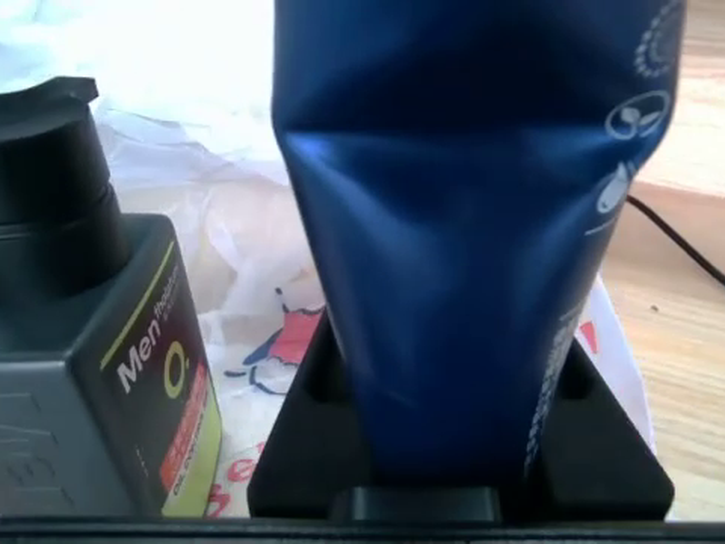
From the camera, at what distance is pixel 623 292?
274 mm

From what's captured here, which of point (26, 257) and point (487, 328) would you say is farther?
point (26, 257)

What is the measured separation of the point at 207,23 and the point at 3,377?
0.151 m

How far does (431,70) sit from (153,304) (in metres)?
0.101

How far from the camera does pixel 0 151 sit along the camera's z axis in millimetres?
87

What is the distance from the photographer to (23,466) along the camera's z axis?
0.109 meters

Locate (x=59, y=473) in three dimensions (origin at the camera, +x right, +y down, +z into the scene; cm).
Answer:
(-6.5, 4.3, 11.0)

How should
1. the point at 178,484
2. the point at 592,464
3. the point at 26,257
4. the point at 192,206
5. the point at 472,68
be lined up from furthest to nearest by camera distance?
the point at 192,206
the point at 178,484
the point at 26,257
the point at 592,464
the point at 472,68

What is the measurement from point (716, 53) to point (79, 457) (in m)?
0.411

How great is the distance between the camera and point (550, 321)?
53 millimetres

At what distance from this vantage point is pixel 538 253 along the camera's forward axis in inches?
1.90

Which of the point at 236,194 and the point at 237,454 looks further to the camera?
the point at 236,194

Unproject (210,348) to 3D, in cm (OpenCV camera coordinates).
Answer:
(-6.7, 3.4, 22.5)

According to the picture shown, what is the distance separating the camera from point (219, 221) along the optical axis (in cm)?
23.8

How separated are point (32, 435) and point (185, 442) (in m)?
0.043

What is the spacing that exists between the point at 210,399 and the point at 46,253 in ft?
0.277

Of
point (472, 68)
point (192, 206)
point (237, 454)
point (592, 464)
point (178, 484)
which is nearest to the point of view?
point (472, 68)

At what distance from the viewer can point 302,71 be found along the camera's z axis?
0.146 ft

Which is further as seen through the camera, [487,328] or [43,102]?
[43,102]

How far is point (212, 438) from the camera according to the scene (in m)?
0.168

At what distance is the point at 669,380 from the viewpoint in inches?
8.71

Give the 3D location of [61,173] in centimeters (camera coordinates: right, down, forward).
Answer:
(-5.6, -1.8, 9.4)

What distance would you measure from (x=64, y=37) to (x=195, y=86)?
44mm
